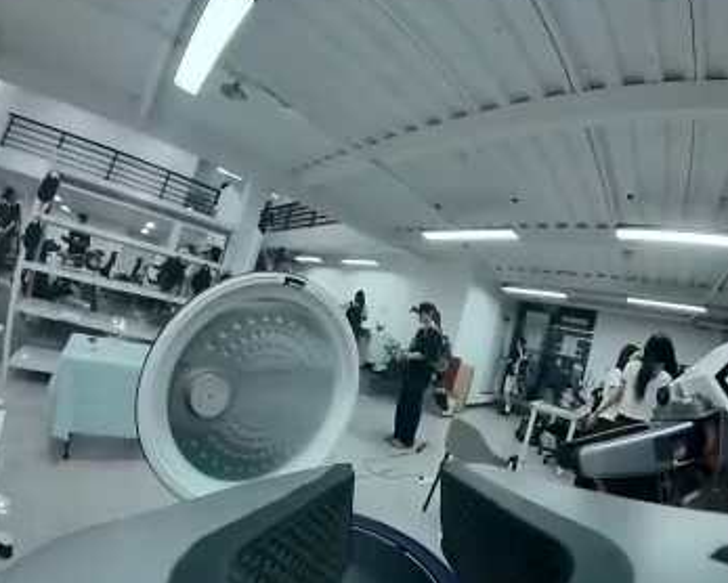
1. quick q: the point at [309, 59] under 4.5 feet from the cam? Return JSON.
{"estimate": false}
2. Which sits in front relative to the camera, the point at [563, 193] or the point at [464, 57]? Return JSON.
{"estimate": "point at [464, 57]"}
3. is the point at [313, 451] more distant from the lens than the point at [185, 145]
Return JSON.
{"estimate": false}
